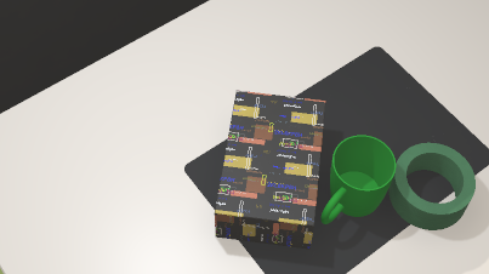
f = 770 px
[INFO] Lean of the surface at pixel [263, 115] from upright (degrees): 90
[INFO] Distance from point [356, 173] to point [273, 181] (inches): 6
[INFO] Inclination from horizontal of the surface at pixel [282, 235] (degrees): 90
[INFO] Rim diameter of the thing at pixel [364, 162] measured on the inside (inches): 3
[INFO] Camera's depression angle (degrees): 59
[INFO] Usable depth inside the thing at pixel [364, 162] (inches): 3
